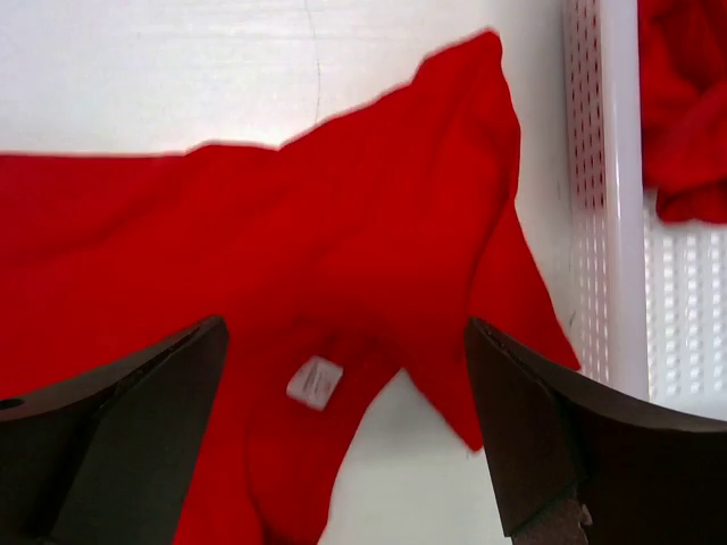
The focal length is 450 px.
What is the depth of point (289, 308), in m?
0.26
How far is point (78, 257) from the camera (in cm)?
25.1
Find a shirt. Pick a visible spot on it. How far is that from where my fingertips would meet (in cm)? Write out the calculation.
Where the fingertips would meet: at (344, 328), depth ≈ 14.9 cm
Shirt: at (284, 227), depth ≈ 25.4 cm
Ahead = object depth - fingertip depth = 25.4 - 14.9 = 10.5 cm
Right of the fingertips ≈ -3.9 cm
Down from the fingertips ≈ -4.6 cm
Distance = √(ahead² + right² + down²) = √(10.5² + (-3.9)² + (-4.6)²) = 12.1 cm
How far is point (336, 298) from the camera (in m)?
0.26
